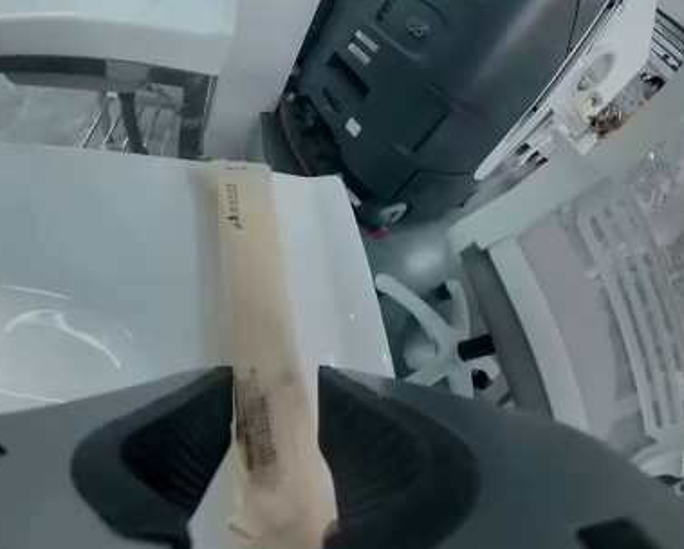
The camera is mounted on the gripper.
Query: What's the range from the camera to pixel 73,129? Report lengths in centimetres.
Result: 66.7 cm
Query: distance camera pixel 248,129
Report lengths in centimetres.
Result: 96.1 cm
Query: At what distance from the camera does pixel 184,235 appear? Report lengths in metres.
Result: 0.124 m
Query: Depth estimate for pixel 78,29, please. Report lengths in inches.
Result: 4.7 in
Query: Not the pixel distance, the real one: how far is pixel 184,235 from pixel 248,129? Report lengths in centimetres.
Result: 105.2 cm
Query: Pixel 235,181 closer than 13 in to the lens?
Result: Yes
